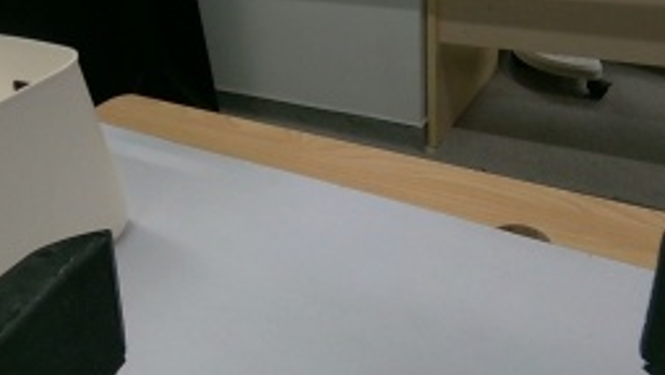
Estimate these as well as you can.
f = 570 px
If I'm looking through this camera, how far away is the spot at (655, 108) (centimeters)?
The camera is separated from the spot at (655, 108) by 176.7 cm.
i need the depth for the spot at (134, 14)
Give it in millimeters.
The spot at (134, 14) has a depth from the camera of 1392 mm.
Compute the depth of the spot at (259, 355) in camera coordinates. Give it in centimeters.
From where the picture was taken, the spot at (259, 355) is about 34.6 cm away.
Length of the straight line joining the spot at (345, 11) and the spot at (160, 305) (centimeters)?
The vector from the spot at (345, 11) to the spot at (160, 305) has a length of 128.7 cm.
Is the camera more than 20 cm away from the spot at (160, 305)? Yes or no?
Yes
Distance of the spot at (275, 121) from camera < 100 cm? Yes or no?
No
